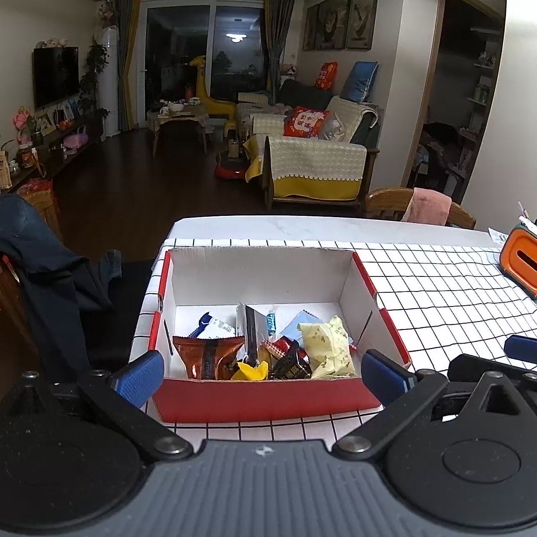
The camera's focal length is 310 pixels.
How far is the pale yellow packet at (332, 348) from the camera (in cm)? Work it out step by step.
Real size ≈ 4.8 cm
Opposite edges: (307, 354), (349, 345)
Size in pixels = √((349 - 307)² + (354 - 345)²) = 43 px
Depth = focal length · real size / size in pixels = 310 · 4.8 / 43 = 34.6 cm
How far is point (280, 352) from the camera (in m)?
0.39
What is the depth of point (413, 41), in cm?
154.8
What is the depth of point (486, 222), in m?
1.15
